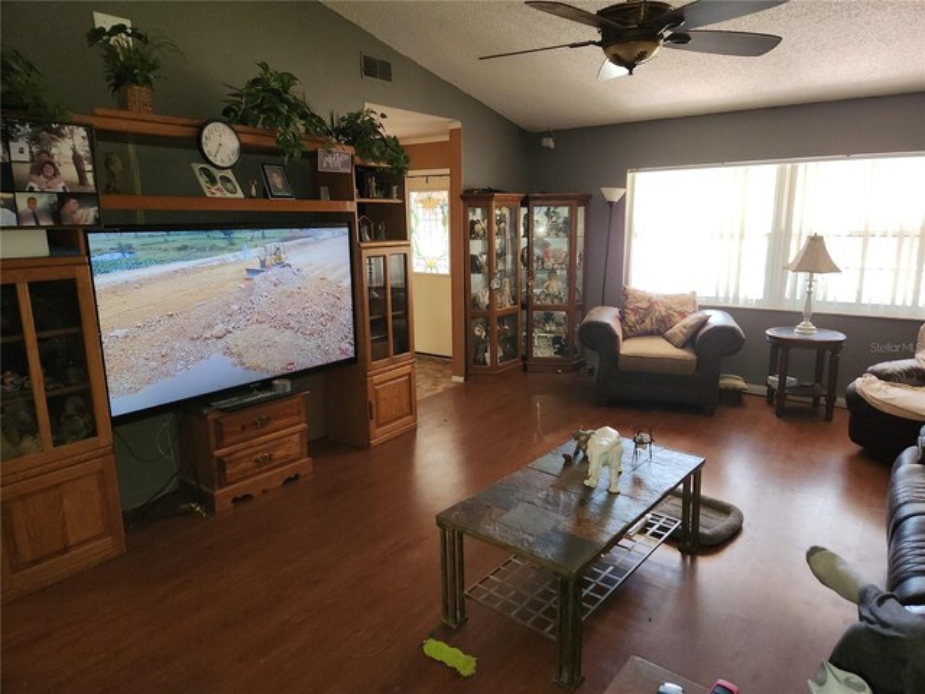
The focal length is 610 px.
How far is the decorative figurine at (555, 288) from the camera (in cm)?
588.3
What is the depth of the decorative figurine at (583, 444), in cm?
264.8
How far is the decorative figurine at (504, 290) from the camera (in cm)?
572.7
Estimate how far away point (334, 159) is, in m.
3.516
